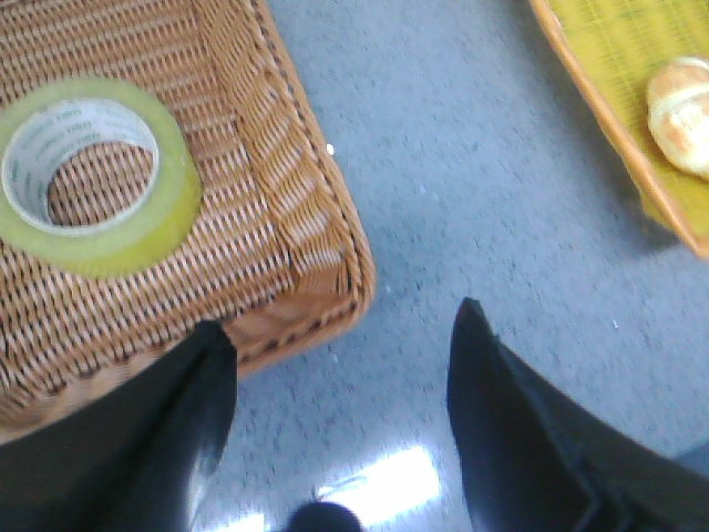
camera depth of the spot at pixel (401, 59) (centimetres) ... 42.2
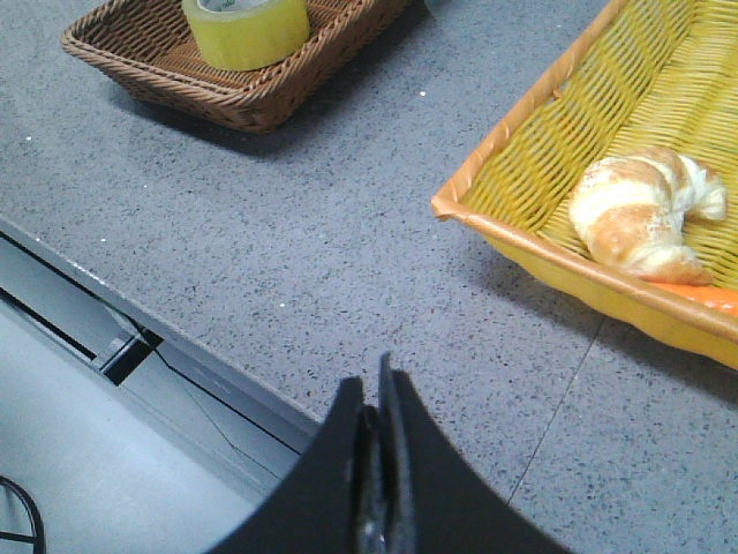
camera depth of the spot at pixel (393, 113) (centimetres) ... 48.5
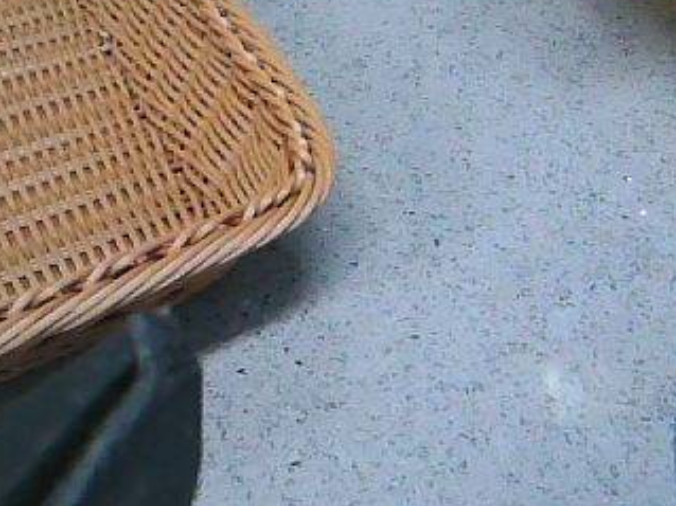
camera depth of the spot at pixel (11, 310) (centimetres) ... 30.9
